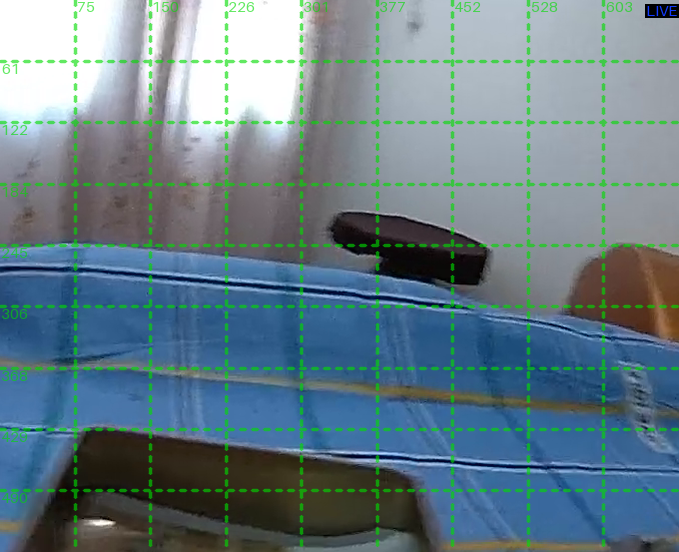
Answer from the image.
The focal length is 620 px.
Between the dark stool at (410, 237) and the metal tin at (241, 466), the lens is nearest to the metal tin.
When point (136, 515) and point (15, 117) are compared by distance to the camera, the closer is point (136, 515).
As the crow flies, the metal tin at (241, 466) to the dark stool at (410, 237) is 2039 millimeters.
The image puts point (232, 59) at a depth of 1856 millimeters.
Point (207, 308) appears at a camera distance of 419 millimeters.
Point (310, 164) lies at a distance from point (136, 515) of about 2324 millimeters.
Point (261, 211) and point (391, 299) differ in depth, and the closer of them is point (391, 299).
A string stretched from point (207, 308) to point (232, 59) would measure 1625 millimeters.
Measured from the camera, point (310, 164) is 2493 millimeters away.
